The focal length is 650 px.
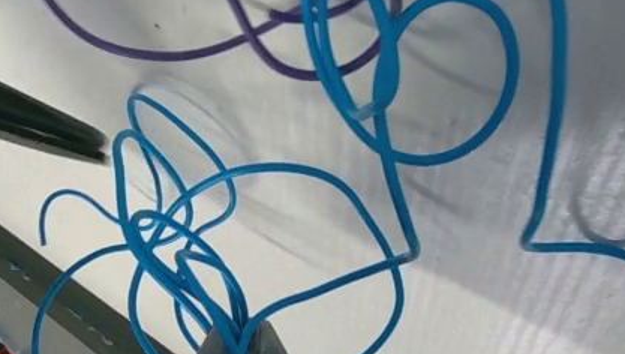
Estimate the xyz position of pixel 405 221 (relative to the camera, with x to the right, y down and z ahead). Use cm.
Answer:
(2.1, 1.1, 15.2)

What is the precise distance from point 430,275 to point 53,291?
1.076ft

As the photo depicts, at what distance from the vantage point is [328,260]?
0.600 ft

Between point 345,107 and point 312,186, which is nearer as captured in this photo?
point 345,107

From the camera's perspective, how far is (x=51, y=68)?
21.0 centimetres

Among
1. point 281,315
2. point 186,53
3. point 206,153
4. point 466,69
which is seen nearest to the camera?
point 466,69

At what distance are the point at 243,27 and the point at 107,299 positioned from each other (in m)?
0.261

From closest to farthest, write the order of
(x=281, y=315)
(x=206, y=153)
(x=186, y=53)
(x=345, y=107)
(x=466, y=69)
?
(x=466, y=69) → (x=345, y=107) → (x=186, y=53) → (x=206, y=153) → (x=281, y=315)

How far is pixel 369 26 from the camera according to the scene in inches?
4.84

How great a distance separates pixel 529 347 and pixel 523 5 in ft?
0.277

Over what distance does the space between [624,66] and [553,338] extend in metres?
0.070

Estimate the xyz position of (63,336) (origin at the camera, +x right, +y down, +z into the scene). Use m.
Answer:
(-0.220, 0.139, 0.536)

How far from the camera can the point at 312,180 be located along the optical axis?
16.3cm

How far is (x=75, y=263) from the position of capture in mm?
351

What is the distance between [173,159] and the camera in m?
0.201

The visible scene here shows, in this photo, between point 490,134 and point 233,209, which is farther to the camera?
point 233,209

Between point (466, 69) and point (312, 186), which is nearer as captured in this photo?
point (466, 69)

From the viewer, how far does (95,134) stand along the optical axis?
15.7 cm

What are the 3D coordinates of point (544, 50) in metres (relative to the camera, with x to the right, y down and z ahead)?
(0.035, -0.019, 0.106)

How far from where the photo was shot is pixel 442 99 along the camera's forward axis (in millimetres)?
124

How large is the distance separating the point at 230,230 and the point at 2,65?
108 millimetres

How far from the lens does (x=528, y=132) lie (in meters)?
0.117

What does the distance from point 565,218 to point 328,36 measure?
0.184 feet
